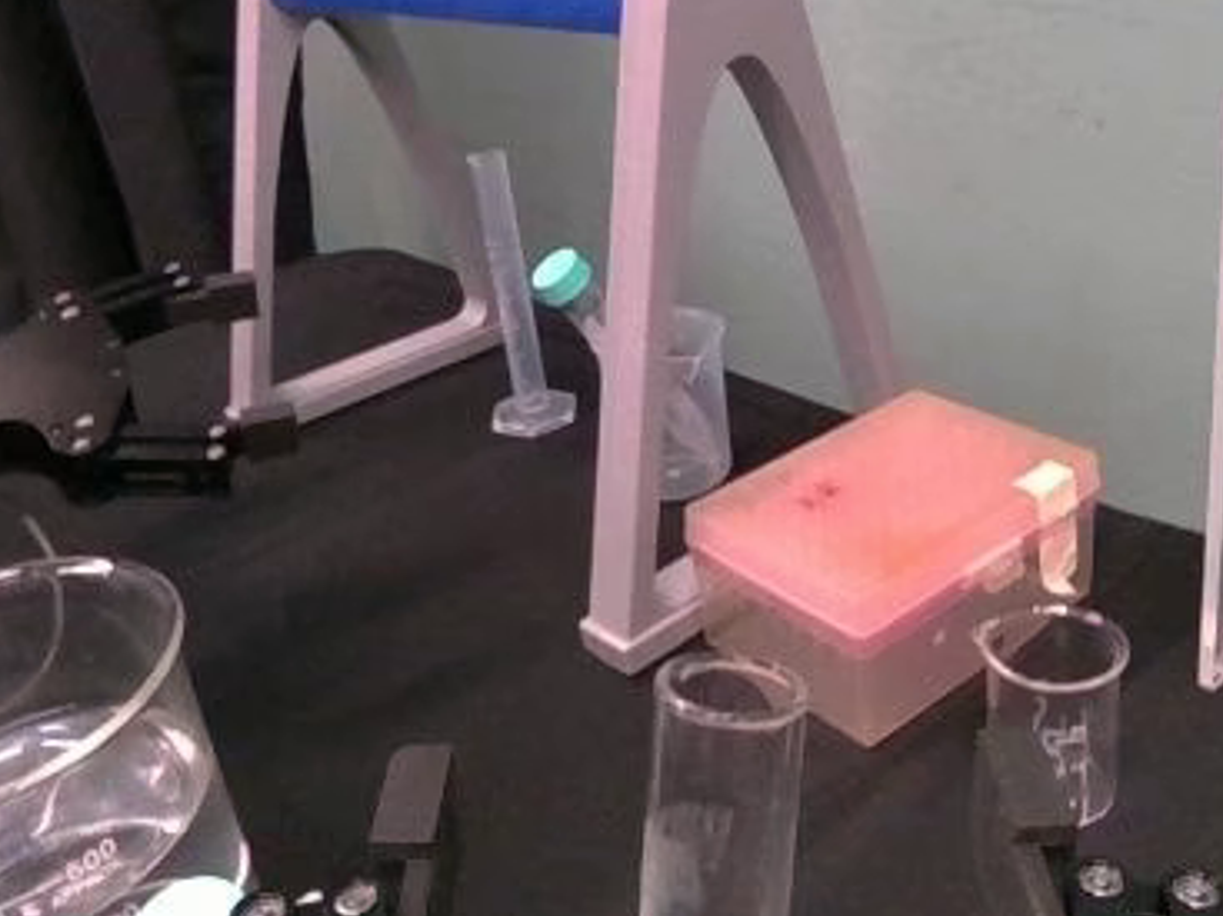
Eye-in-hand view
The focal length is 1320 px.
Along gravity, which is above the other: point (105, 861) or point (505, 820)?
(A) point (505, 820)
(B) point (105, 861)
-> B
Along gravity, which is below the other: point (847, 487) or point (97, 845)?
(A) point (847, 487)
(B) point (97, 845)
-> A
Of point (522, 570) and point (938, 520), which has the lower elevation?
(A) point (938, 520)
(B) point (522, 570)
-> B
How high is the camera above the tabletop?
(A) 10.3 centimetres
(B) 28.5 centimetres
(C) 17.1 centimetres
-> B
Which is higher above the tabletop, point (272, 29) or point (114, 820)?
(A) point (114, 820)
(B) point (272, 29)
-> B
